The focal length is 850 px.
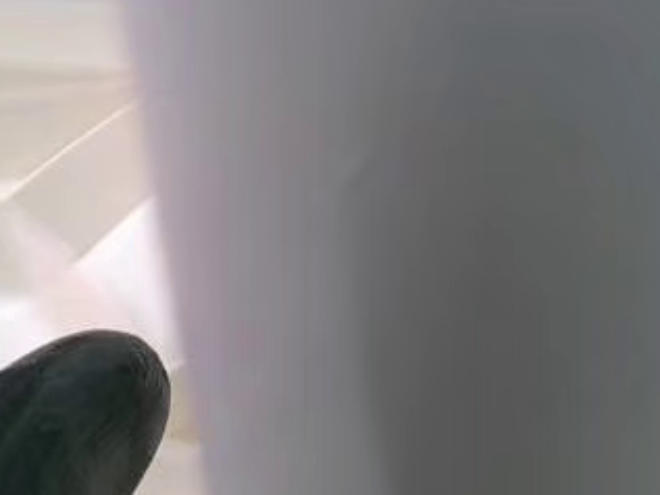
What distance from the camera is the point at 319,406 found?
0.06 metres

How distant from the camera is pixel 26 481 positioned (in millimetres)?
65

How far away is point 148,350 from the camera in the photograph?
0.318 ft

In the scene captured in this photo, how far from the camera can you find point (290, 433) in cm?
6.6

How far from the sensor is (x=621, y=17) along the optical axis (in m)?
0.06

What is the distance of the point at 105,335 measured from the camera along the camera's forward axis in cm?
9.4
